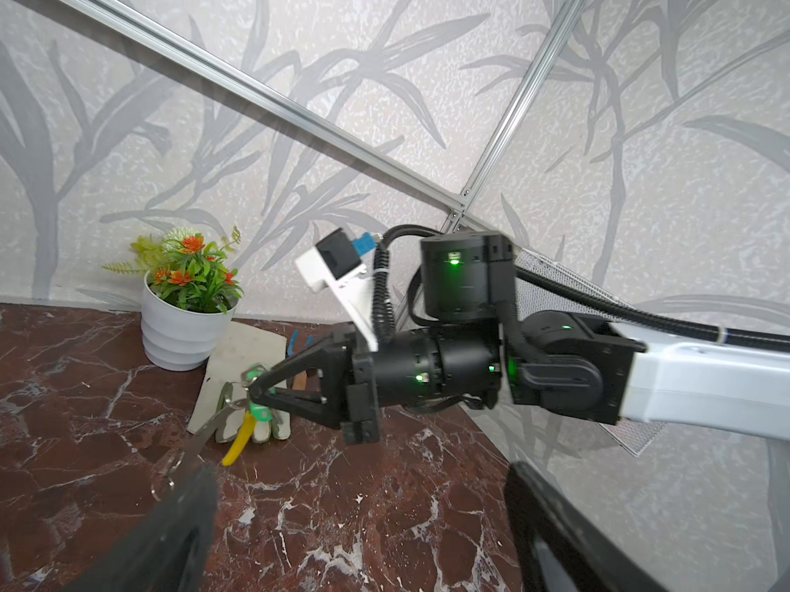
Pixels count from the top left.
The off-center distance of the curved yellow plastic sleeve at [247, 428] from the gripper centerline is one hundred thirty-six millimetres left.
The approach-axis offset between the TCP and the curved yellow plastic sleeve at [247, 428] is two hundred thirty-three millimetres.
